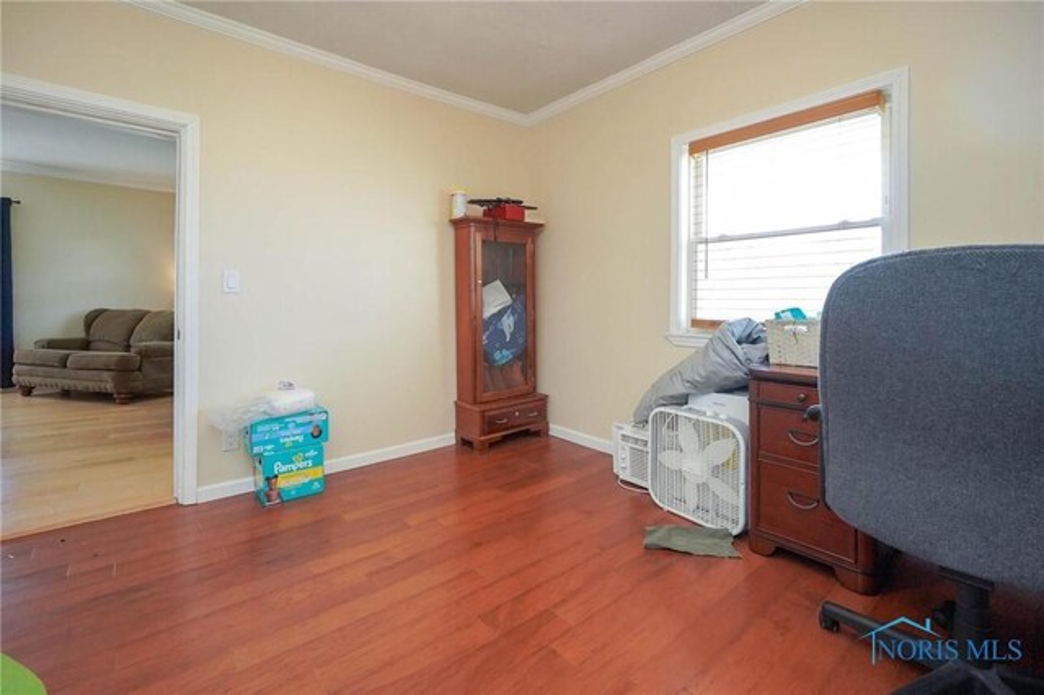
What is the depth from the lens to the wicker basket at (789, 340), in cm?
197.2
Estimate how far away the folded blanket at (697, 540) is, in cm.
203.7
